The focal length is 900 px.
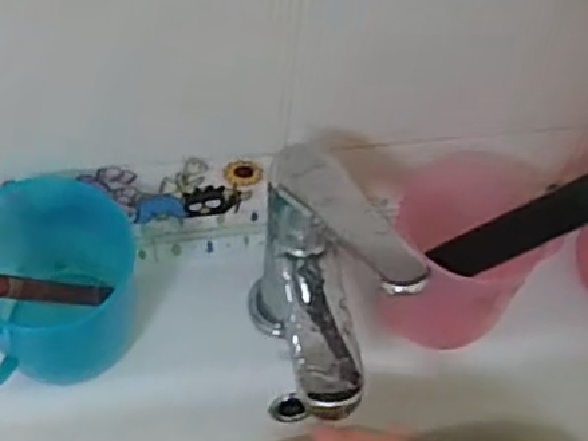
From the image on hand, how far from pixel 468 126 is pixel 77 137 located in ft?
0.795

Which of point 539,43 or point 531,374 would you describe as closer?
point 539,43

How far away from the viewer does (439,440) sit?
60.0cm

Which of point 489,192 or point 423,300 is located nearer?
point 423,300

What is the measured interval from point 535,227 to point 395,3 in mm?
145

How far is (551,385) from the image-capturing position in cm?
62.2

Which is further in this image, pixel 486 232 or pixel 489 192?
pixel 489 192

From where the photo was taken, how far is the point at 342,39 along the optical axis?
0.498 meters

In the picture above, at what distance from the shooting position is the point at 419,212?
0.627m

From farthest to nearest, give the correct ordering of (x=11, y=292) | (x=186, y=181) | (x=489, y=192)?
(x=489, y=192) > (x=186, y=181) > (x=11, y=292)

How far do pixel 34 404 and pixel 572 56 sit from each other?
396mm

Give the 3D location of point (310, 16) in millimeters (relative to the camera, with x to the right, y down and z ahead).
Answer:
(8, -106, 478)

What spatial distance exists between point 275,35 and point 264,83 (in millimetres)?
37

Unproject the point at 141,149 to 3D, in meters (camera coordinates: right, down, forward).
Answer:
(-0.093, -0.043, 0.545)

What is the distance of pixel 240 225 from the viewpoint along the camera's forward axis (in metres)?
0.611

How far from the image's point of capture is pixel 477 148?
595 millimetres

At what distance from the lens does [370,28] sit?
0.495 metres

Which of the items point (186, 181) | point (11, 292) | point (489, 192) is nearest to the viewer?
point (11, 292)

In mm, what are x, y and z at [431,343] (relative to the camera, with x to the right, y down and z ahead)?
(86, 77, 566)

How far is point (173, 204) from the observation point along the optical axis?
591mm

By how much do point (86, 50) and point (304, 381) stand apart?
0.206 metres

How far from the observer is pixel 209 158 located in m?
0.559

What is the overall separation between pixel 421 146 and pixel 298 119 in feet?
0.296
